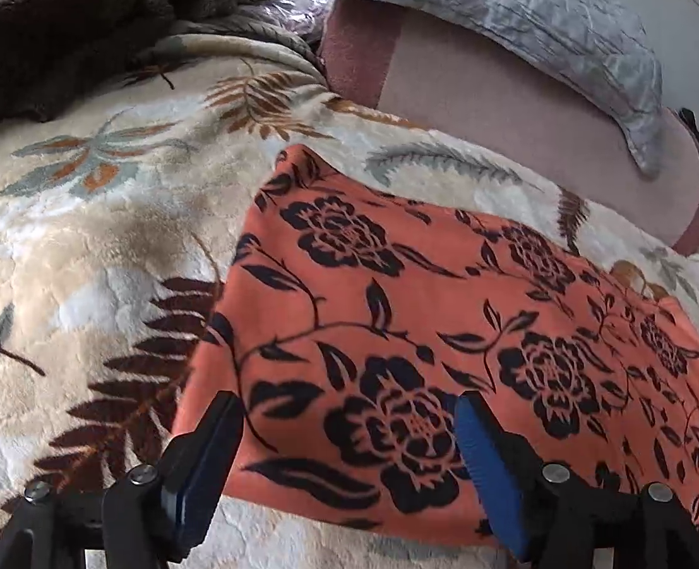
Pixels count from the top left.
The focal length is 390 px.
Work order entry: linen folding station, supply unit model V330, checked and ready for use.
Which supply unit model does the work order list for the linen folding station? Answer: The work order lists model V330.
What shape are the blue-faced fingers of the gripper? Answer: They are long, narrow and roughly straight-sided, like slanted bars.
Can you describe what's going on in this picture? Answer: A gripper with two dark fingers is held over an orange cloth with a black floral print. The cloth is spread out on a cream blanket decorated with leaves. Behind it are a pinkish surface and a grey quilted item.
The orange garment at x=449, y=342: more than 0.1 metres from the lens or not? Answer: Yep
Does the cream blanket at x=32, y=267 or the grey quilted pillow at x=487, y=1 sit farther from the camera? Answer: The grey quilted pillow, I'd say.
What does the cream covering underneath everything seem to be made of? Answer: Soft, plush fleece-like fabric
